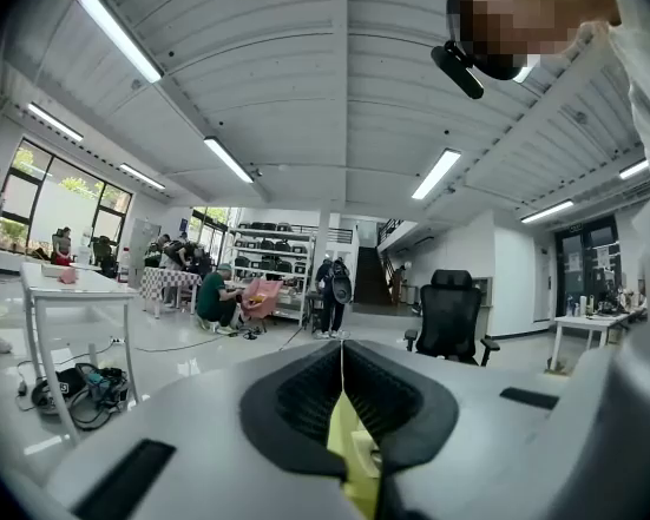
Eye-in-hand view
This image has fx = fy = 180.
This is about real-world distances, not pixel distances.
* **the spot at (293, 252) ↔ the spot at (313, 137) distance:** 2.19 meters
* **measured depth of the spot at (313, 137):** 2.16 meters
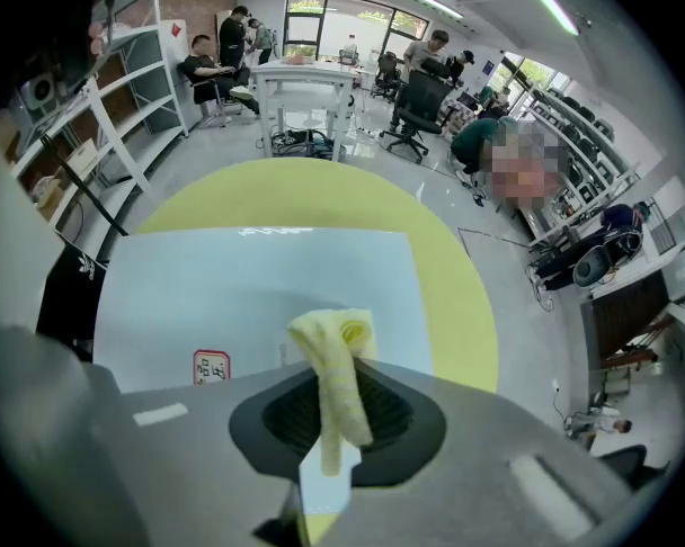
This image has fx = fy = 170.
* **the spot at (438, 226) ↔ the spot at (340, 153) distance:** 1.68 meters
* **measured depth of the spot at (340, 203):** 0.24 meters
